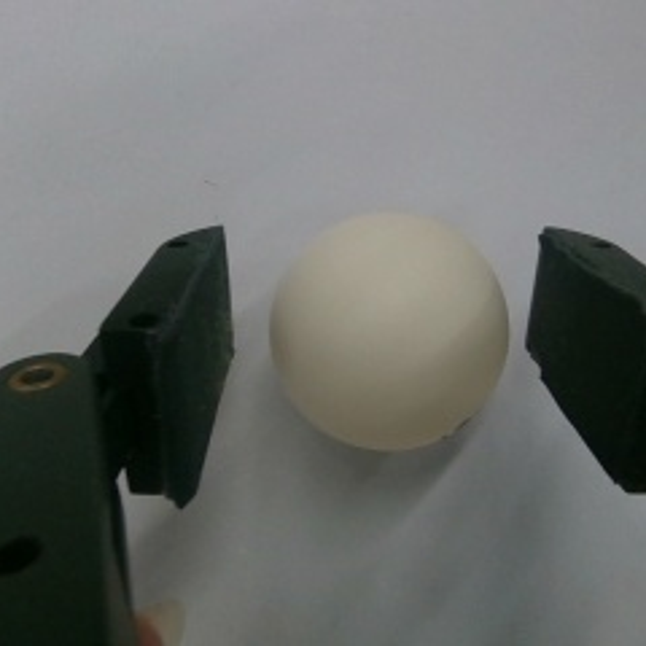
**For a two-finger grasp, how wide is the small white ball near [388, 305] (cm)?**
I'd say 3.5 cm.

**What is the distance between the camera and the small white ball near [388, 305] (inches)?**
3.3 in, roughly.

